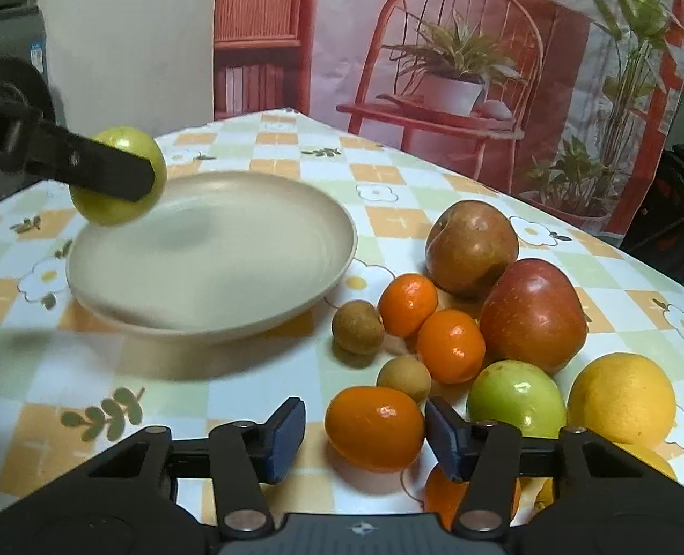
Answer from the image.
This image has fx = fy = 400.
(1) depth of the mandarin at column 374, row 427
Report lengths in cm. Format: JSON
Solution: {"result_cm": 13.9}
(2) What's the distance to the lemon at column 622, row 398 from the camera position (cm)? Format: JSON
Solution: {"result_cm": 13.8}
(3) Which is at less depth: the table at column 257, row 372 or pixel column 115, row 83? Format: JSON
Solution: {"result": "table at column 257, row 372"}
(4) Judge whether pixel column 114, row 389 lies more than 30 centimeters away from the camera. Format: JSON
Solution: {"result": false}
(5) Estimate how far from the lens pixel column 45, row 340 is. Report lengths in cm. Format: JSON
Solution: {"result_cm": 19.5}
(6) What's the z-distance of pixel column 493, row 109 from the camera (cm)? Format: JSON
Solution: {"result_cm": 84.4}
